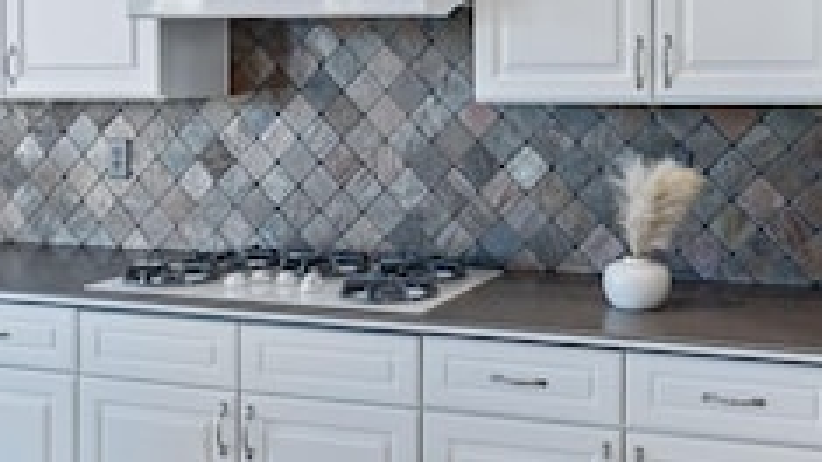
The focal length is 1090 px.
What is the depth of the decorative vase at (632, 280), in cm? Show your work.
Edge pixels: (600, 282), (671, 282)
True size ≈ 17.1 cm
Size in pixels = 671 - 600 = 71 px
Depth = focal length · true size / size in pixels = 1090 · 17.1 / 71 = 262.5 cm
